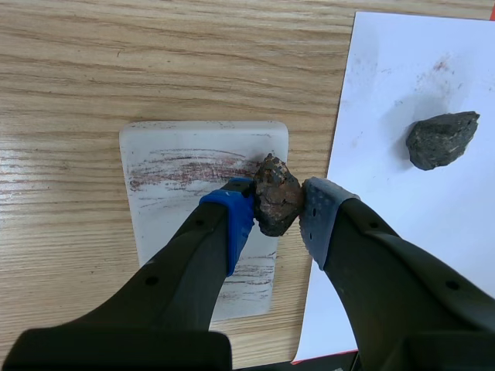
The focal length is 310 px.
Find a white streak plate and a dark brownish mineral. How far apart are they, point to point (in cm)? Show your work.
White streak plate: at (170, 154), depth ≈ 11.0 cm
Dark brownish mineral: at (278, 195), depth ≈ 13.4 cm
Gap across the image ≈ 4.4 cm
Depth gap = 13.4 - 11.0 = 2.4 cm
Straight-line distance = √(gap across the image² + depth gap²) = √(4.4² + 2.4²) = 5.0 cm
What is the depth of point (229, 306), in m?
0.15
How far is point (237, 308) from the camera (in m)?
0.15
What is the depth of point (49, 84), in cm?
10.1
